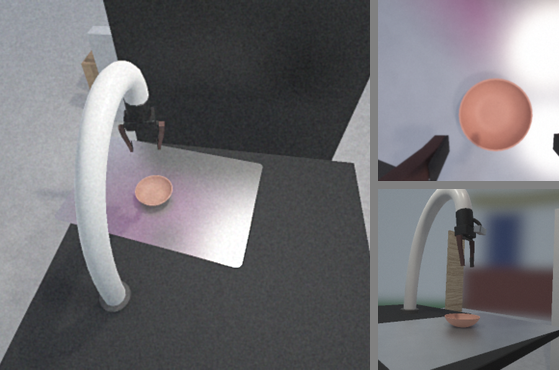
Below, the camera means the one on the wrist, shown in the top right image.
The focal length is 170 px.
Query: Not the pixel distance, the real one: how far is the surface at [481, 172] from the surface at [499, 177]?
Result: My estimate is 39 millimetres.
Query: The bowl at [496, 114]: more than 500 millimetres from the lens or not? Reply YES or NO.
Result: NO
Query: If I'm looking through this camera, how far away is the surface at [449, 82]?
Result: Roughly 350 millimetres from the viewpoint.
Query: Distance of the surface at [499, 177] from the lens?
Result: It's roughly 340 millimetres from the lens.
Query: Distance between the bowl at [496, 114] and the surface at [409, 150] please
Result: ~197 millimetres
Query: Work out how far the surface at [432, 66] is from the camera's viewpoint.
Result: 355 millimetres.
Query: need distance the surface at [449, 82] to the surface at [522, 143]
Result: Estimated: 193 millimetres.
